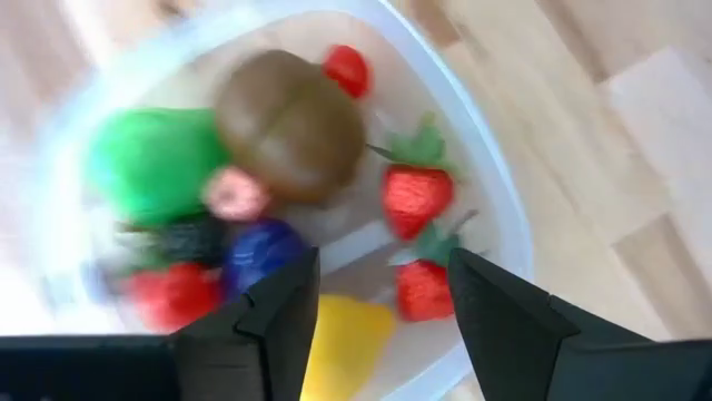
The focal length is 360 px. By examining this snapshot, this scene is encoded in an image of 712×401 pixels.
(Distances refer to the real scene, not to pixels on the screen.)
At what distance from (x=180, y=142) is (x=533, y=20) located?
0.576ft

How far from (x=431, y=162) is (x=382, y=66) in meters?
0.055

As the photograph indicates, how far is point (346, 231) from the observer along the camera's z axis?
0.174 metres

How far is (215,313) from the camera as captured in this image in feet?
0.214

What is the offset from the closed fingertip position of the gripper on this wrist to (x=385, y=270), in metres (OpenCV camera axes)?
(0.002, 0.012, 0.061)

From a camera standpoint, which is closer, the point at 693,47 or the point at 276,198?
the point at 276,198

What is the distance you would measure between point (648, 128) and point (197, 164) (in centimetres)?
20.6

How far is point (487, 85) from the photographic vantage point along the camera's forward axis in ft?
0.581

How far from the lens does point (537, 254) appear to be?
0.168 m

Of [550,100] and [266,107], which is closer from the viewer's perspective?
[266,107]

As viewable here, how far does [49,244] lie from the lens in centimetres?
17.9

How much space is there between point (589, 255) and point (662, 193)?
4.6cm

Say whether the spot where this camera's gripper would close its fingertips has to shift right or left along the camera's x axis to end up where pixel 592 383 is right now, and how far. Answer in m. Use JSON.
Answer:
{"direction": "right", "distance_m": 0.024}

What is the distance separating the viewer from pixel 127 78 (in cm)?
18.7

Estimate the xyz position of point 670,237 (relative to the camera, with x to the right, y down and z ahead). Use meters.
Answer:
(0.145, 0.016, 0.166)

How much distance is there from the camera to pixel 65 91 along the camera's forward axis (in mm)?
188

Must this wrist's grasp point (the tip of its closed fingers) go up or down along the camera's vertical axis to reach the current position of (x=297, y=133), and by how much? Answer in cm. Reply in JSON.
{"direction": "up", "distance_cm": 4.5}

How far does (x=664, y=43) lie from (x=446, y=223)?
0.457ft

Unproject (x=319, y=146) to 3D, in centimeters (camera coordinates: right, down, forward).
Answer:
(-1.4, -2.1, 13.4)

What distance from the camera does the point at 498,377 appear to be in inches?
3.05

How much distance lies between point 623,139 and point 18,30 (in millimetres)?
317

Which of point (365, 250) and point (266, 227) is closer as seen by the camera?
point (266, 227)

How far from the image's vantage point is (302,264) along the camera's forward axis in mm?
91

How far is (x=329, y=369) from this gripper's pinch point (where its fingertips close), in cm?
4.9

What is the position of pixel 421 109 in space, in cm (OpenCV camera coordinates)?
(3.1, -4.6, 17.8)
